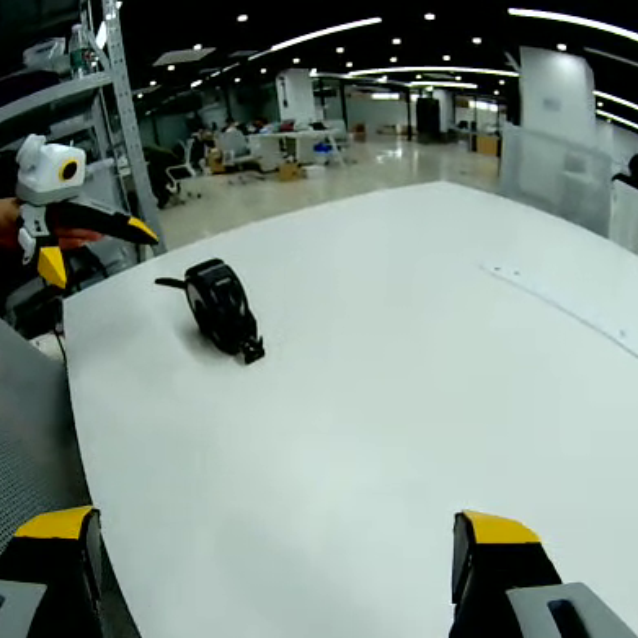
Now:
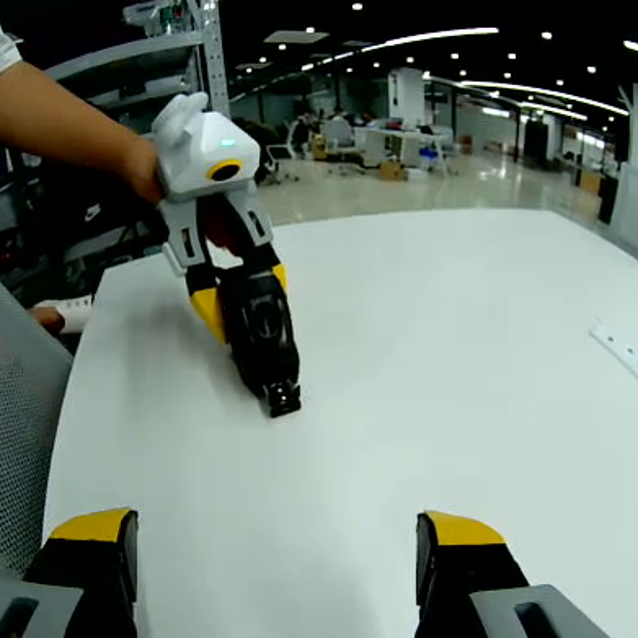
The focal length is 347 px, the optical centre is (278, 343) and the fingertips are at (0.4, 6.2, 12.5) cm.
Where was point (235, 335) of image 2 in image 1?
[207, 311]
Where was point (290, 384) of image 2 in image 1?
[254, 339]
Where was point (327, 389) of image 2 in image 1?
[277, 370]
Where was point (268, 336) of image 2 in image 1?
[233, 305]
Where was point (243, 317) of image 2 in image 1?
[212, 295]
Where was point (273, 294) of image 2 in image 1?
[230, 277]
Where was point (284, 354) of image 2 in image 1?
[245, 319]
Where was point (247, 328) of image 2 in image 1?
[216, 303]
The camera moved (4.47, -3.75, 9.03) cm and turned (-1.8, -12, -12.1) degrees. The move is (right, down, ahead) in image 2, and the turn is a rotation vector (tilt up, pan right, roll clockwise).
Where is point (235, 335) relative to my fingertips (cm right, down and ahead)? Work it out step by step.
Match in image 1: (207, 311)
Lens distortion: small
With the camera's turn undone = (207, 311) rotated by (1.8, 12, 12.1) degrees = (289, 294)
Parallax in x = 289 − 235 = 54 px
Pixels from centre = 289 − 278 = 11 px
Depth = (focal length × move right − pixels from centre × move ahead) ÷ parallax = (347 × 4.47 − 11 × 9.03) ÷ 54 = (1551.09 − 99.33) ÷ 54 = 1451.76 ÷ 54 = 26.9 cm
Right of the camera = (x − centre x) × depth ÷ focal length = (235 − 278) × 26.9 ÷ 347 = -3.3 cm
Down from the camera = (y − centre y) × depth ÷ focal length = (335 − 343) × 26.9 ÷ 347 = -0.6 cm
Offset = (right, down, depth) − fingertips = (-3.3, -0.6, 26.9) − (0.4, 6.2, 12.5) = (-3.7, -6.8, 14.4) cm
Is that point where the fingertips would close? no
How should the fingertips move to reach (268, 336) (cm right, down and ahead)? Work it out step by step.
Match in image 1: (233, 305)
Lens distortion: small
With the camera's turn undone = (233, 305) rotated by (1.8, 12, 12.1) degrees = (316, 293)
Parallax in x = 316 − 268 = 48 px
Pixels from centre = 316 − 278 = 38 px
Depth = (focal length × move right − pixels from centre × move ahead) ÷ parallax = (347 × 4.47 − 38 × 9.03) ÷ 48 = (1551.09 − 343.14) ÷ 48 = 1207.95 ÷ 48 = 25.2 cm
Right of the camera = (x − centre x) × depth ÷ focal length = (268 − 278) × 25.2 ÷ 347 = -0.7 cm
Down from the camera = (y − centre y) × depth ÷ focal length = (336 − 343) × 25.2 ÷ 347 = -0.5 cm
Offset = (right, down, depth) − fingertips = (-0.7, -0.5, 25.2) − (0.4, 6.2, 12.5) = (-1.1, -6.7, 12.7) cm
Is that point where the fingertips would close? no
